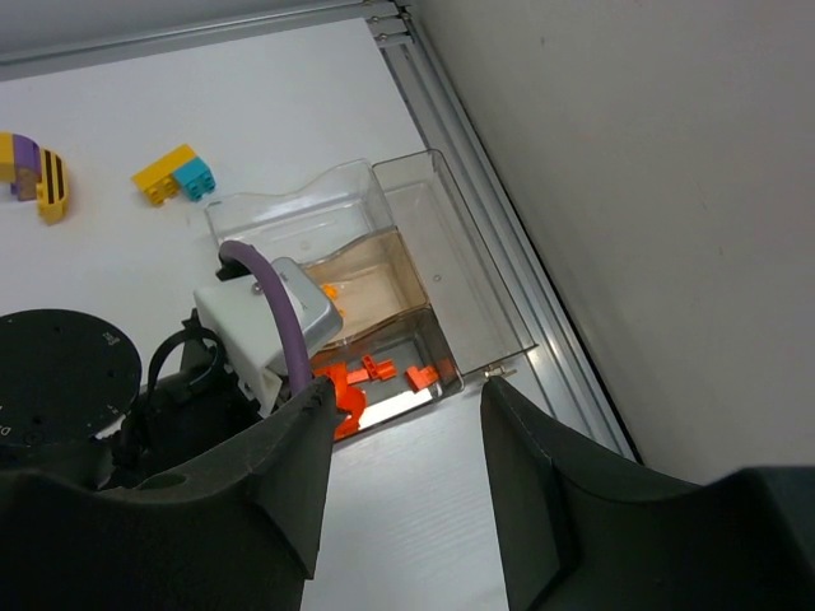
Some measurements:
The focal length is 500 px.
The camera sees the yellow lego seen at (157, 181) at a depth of 47.8 centimeters.
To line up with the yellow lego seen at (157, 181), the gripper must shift left.
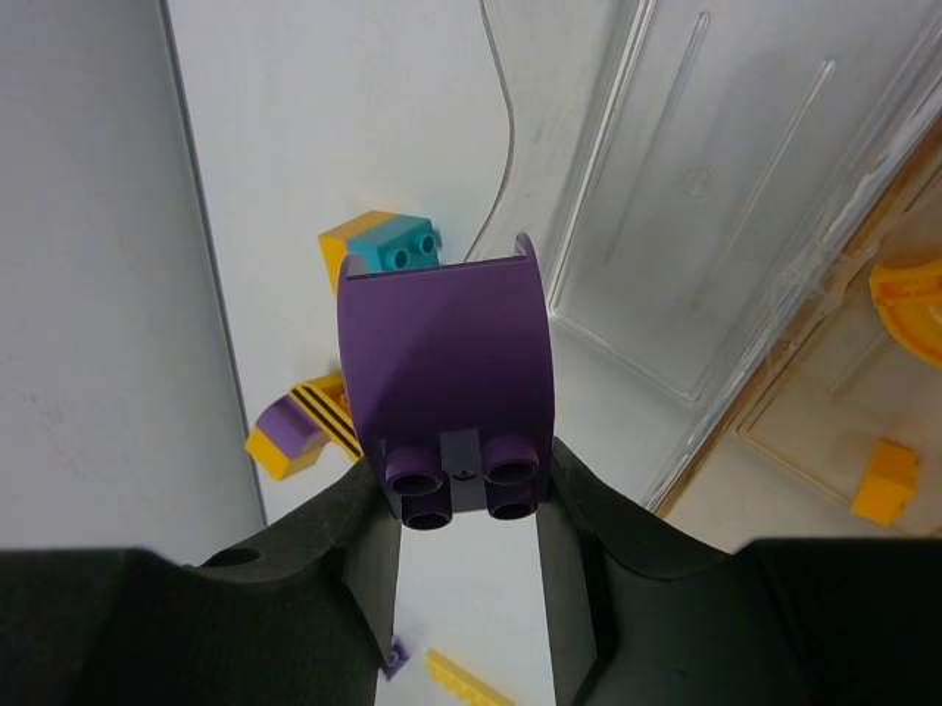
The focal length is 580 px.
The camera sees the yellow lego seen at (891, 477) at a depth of 15.6 centimeters.
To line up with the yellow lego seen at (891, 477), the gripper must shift right.
